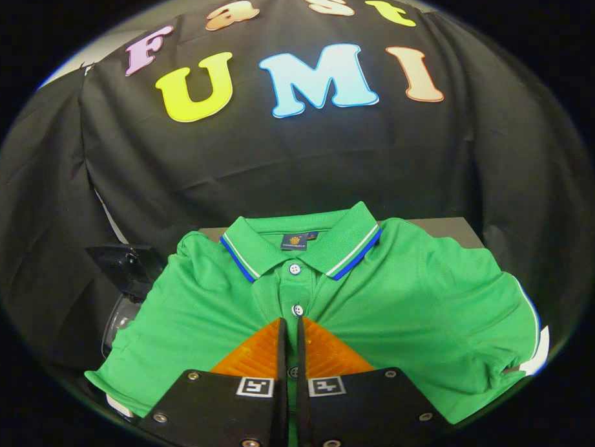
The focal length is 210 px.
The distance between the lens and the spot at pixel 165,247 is 831 millimeters.
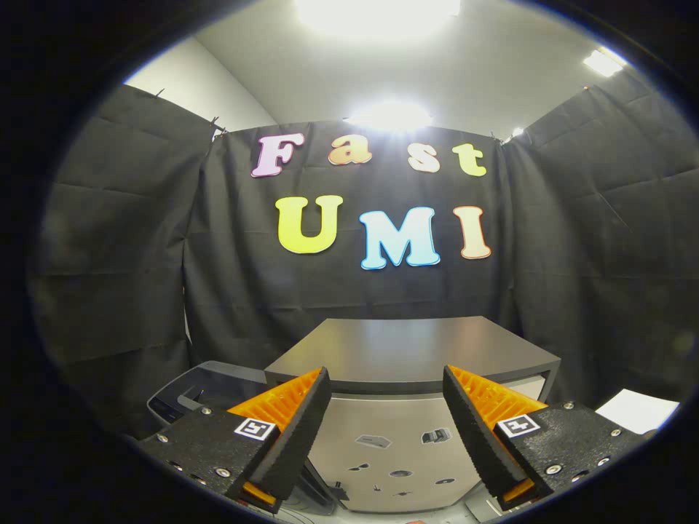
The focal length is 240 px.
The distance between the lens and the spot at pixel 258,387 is 487 millimeters.
